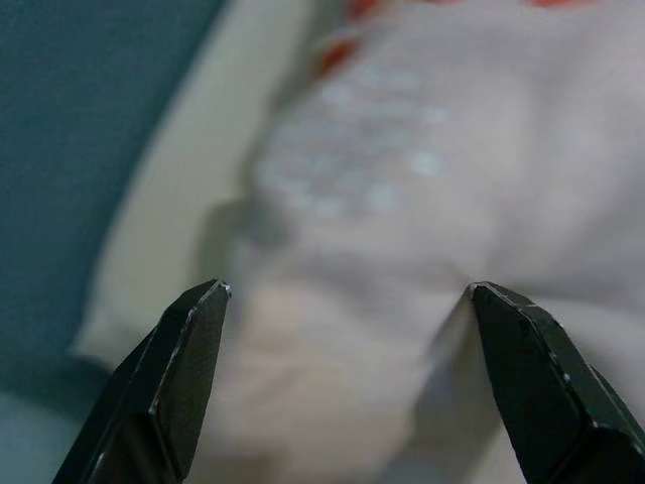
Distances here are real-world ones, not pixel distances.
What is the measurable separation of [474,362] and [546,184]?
1.88 inches

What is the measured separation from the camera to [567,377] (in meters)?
0.072

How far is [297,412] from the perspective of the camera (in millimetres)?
109

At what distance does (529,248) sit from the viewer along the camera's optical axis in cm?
10.6

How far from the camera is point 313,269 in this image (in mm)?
110

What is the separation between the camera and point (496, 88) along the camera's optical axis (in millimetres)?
98

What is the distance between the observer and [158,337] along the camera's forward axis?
0.264ft

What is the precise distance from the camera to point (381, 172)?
10.2cm

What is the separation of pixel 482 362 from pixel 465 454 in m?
0.024

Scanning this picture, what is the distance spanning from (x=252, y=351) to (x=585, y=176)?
0.307 ft

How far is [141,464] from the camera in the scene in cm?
6.9

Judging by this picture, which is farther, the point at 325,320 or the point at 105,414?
the point at 325,320

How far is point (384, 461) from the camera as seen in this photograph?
10.7 cm

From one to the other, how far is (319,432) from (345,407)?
1.2 centimetres

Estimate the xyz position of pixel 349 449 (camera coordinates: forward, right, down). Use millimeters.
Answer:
(112, 6, 57)

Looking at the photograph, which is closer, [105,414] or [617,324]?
[105,414]

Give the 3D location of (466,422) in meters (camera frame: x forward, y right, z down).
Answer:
(0.105, 0.036, 0.047)

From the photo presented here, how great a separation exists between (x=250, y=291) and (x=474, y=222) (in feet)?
0.200

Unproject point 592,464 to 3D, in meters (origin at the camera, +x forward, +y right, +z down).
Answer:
(0.067, 0.044, 0.037)

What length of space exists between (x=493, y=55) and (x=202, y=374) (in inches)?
4.16

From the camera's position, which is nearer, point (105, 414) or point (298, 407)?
point (105, 414)
